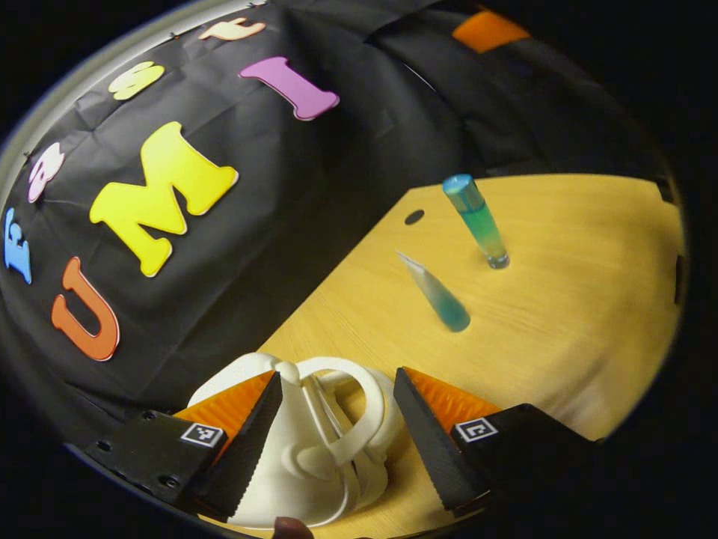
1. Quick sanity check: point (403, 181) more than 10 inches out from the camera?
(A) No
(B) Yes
(B) Yes
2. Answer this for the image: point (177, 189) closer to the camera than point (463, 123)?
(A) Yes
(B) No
(A) Yes
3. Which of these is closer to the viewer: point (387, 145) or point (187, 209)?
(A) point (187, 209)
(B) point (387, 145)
(A) point (187, 209)
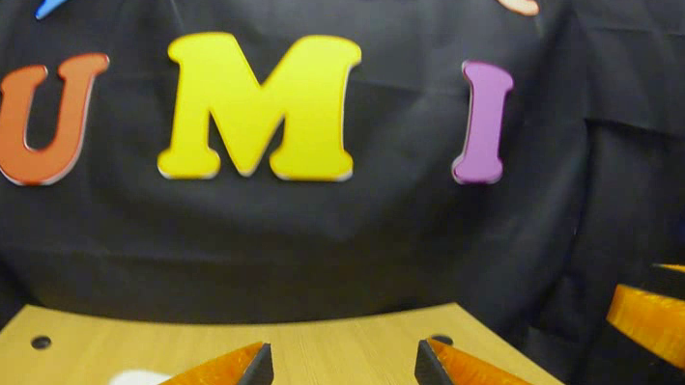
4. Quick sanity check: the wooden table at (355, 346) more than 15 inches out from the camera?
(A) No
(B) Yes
(B) Yes
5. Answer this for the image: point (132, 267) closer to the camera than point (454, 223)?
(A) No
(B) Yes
(B) Yes
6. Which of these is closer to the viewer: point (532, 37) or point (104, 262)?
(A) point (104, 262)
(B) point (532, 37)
(A) point (104, 262)
